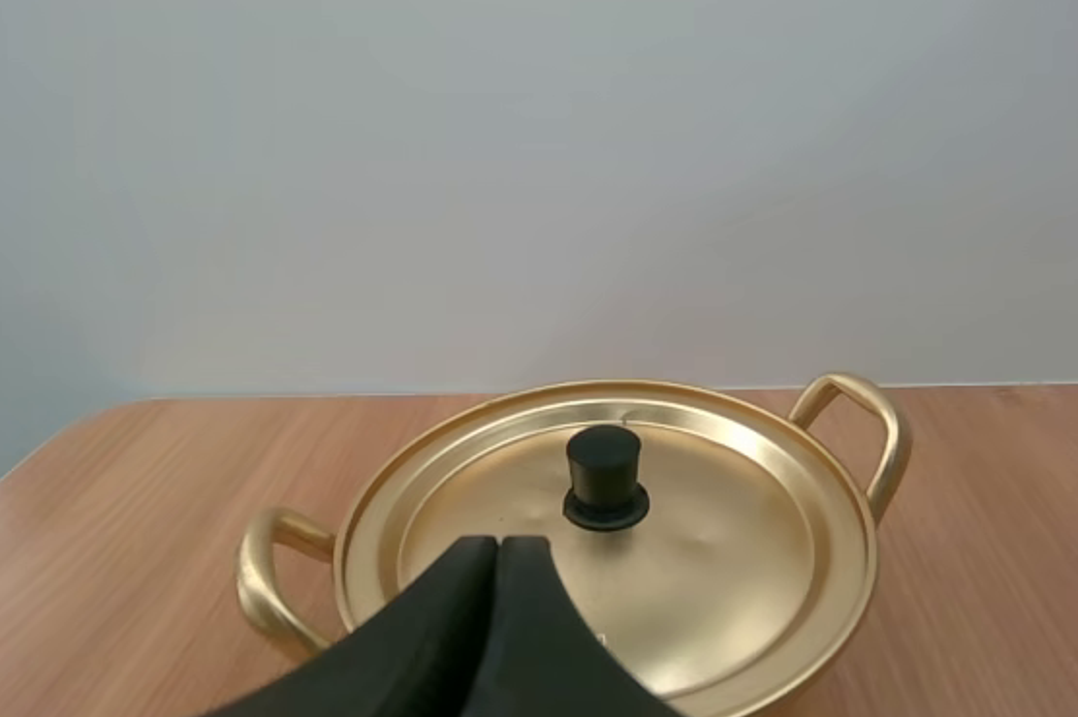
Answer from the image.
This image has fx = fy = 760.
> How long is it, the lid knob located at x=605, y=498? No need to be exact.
around 3 cm
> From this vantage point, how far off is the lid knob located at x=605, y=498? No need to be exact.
around 22 cm
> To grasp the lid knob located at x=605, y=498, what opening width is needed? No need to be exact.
around 2 cm
